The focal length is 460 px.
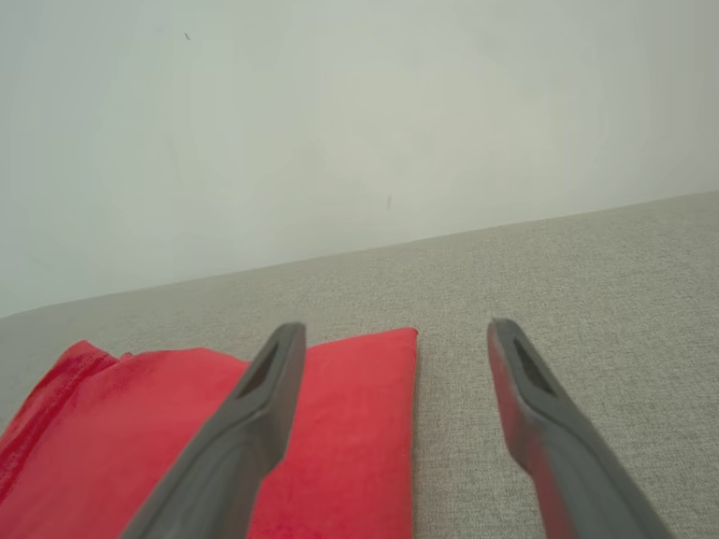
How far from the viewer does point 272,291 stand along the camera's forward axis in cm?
42.7

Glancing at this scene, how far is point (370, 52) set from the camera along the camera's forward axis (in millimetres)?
559

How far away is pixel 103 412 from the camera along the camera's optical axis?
252 mm

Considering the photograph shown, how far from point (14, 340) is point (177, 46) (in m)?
0.38

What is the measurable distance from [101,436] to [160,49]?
1.720ft

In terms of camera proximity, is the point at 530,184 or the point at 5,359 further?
the point at 530,184

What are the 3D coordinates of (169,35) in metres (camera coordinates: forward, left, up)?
(0.602, 0.223, 0.277)

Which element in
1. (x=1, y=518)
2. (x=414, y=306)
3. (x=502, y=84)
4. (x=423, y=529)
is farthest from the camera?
(x=502, y=84)

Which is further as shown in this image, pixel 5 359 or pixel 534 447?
pixel 5 359

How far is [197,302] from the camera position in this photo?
454 millimetres

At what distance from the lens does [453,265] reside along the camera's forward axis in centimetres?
37.9

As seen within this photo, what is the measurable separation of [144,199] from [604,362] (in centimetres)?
65.6

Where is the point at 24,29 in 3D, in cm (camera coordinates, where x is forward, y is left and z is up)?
(63.8, 41.4, 29.7)

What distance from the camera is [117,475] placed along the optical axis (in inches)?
8.24

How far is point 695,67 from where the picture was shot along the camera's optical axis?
486 mm

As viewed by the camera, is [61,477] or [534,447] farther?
[61,477]

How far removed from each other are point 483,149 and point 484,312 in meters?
0.33

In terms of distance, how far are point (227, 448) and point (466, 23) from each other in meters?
0.56

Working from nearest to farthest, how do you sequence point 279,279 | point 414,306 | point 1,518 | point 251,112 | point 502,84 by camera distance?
point 1,518 < point 414,306 < point 279,279 < point 502,84 < point 251,112

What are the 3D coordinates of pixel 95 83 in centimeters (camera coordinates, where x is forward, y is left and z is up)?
(64.7, 33.3, 23.5)

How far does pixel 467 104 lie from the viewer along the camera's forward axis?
1.828ft

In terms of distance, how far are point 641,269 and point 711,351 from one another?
3.73 inches

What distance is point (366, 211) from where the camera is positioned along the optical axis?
25.14 inches
